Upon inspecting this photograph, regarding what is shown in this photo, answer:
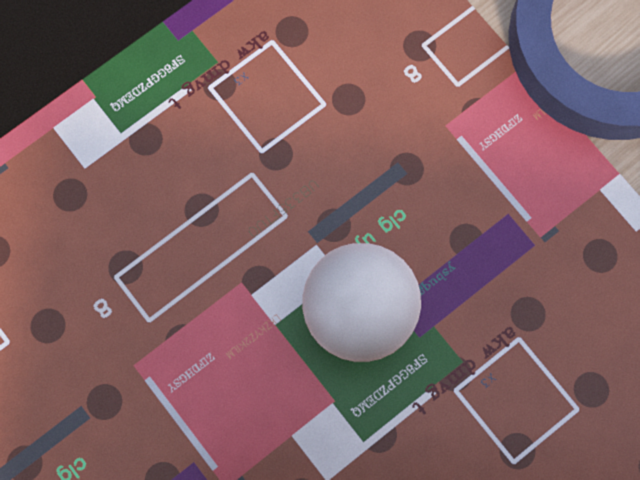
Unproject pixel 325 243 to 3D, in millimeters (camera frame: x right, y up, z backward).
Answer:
(3, -2, -572)

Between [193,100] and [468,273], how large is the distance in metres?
0.169

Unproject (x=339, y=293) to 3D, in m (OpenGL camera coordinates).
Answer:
(0.009, -0.024, -0.511)

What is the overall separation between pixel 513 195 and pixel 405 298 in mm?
99

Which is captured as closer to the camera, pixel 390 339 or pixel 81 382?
pixel 390 339

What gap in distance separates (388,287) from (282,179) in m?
0.099

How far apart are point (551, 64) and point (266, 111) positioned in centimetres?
14.8

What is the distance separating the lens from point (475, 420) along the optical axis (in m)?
0.553

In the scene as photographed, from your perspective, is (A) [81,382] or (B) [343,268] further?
(A) [81,382]

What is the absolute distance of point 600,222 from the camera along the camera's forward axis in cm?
57.5

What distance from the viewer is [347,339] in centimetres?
51.5

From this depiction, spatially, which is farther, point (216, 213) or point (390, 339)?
point (216, 213)

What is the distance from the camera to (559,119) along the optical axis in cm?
58.2

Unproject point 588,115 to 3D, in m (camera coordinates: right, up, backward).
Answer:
(0.135, 0.062, -0.562)

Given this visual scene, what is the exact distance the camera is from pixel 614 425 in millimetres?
553

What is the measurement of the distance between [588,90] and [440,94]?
0.249 ft

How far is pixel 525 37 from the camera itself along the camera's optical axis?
0.571 m

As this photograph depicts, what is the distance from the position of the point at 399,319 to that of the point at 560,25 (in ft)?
0.643

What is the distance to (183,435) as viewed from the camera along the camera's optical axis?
21.71 inches

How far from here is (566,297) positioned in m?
0.567

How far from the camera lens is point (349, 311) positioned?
0.510 m
